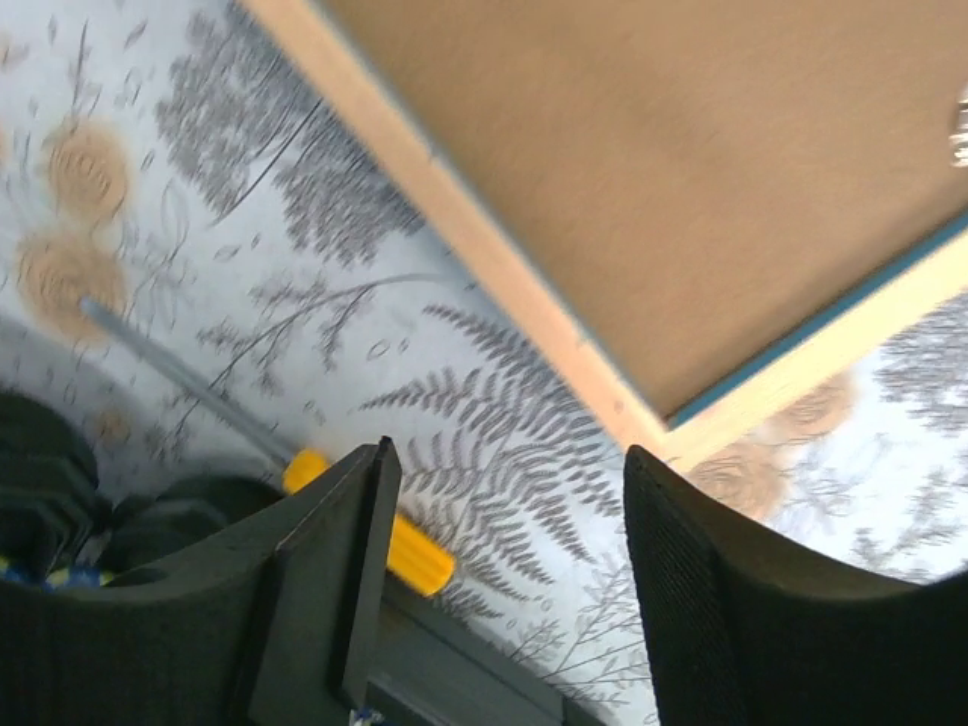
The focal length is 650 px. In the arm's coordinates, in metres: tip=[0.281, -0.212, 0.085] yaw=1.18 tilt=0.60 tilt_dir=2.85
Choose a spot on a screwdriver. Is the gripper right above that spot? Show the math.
Screwdriver: at (419, 560)
Spot straight below the gripper: (522, 365)
Offset right in the picture ≈ -0.035 m
Offset up in the picture ≈ -0.067 m
Picture right, in the arm's axes = (cos(yaw), sin(yaw)) = (cos(1.18), sin(1.18)) = (0.381, 0.925)
Picture up, in the arm's axes = (-sin(yaw), cos(yaw)) = (-0.925, 0.381)
Move = offset right · picture right + offset up · picture up = -0.035 · (0.381, 0.925) + (-0.067) · (-0.925, 0.381) = (0.049, -0.058) m
Target = tip + move = (0.281, -0.212) + (0.049, -0.058) = (0.330, -0.270) m
Length of the move = √(0.049² + (-0.058)²) = 0.076 m
Lined up (within 0.02 m)? 0.076 ≥ 0.02, so no
